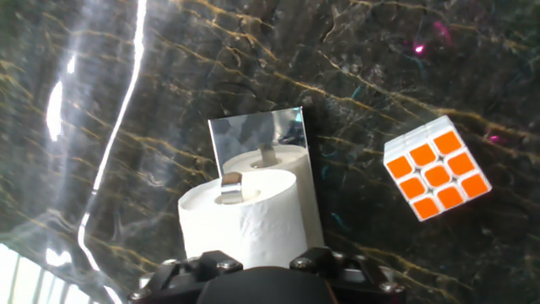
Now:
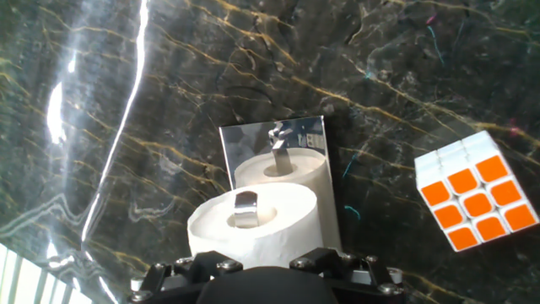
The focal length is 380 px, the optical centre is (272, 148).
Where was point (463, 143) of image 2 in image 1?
[426, 126]
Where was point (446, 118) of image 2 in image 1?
[411, 106]
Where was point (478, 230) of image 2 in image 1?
[439, 200]
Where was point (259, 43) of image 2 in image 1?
[244, 42]
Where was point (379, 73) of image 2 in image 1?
[350, 67]
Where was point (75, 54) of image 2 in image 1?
[75, 56]
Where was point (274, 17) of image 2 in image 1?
[257, 18]
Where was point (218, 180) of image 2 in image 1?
[208, 171]
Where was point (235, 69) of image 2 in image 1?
[223, 67]
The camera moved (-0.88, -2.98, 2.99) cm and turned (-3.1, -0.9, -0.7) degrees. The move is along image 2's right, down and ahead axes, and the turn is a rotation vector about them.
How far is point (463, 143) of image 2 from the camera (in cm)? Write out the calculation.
Same point in image 1: (426, 126)
Lens distortion: small
With the camera's turn undone = (426, 126) rotated by (3.1, 0.9, 0.7) degrees = (434, 107)
Parallax in y = 107 - 143 = -36 px
Pixels from centre = 107 - 148 = -41 px
Depth = (focal length · move down - pixels from centre · move ahead) / parallax = (380 · (-2.98) - (-41) · 2.99) / (-36) = (-1132.4 - (-122.59)) / (-36) = -1009.81 / (-36) = 28.1 cm
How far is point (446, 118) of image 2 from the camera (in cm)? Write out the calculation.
Same point in image 1: (411, 106)
Lens distortion: small
With the camera's turn undone = (411, 106) rotated by (3.1, 0.9, 0.7) degrees = (420, 86)
Parallax in y = 86 - 118 = -32 px
Pixels from centre = 86 - 148 = -62 px
Depth = (focal length · move down - pixels from centre · move ahead) / parallax = (380 · (-2.98) - (-62) · 2.99) / (-32) = (-1132.4 - (-185.38)) / (-32) = -947.02 / (-32) = 29.6 cm
